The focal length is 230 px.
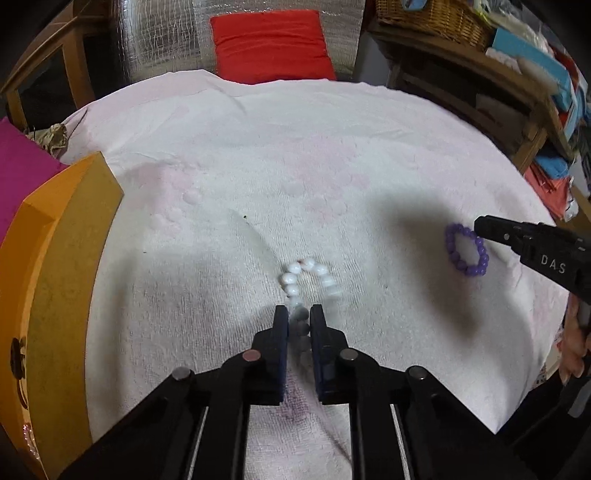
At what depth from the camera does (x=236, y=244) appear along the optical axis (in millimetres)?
170

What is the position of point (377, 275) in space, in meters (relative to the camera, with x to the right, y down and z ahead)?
(0.060, 0.016, 0.156)

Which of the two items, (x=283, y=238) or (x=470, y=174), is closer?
(x=283, y=238)

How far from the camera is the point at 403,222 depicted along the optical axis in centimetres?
18.5

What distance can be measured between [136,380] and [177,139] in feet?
1.019

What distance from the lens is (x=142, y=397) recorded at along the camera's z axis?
0.098 metres

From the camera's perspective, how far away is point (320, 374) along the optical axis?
71 millimetres

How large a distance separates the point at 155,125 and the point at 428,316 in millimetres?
512

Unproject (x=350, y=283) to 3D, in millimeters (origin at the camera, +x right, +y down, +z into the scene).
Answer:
(38, 20, 153)

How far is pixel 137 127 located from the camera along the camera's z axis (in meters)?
0.331

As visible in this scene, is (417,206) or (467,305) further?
(417,206)

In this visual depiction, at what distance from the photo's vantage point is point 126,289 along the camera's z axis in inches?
5.47

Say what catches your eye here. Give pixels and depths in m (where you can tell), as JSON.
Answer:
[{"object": "orange box", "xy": [55, 277]}, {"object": "white bead bracelet", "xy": [308, 275]}, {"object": "purple bracelet", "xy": [466, 250]}, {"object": "towel-covered round table", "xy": [295, 147], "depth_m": 0.238}]

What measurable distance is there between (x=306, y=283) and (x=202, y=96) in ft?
1.415

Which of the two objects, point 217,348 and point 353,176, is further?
point 353,176

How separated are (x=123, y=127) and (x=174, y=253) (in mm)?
410

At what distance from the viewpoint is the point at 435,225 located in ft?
0.609

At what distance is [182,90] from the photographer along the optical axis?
34.5 centimetres
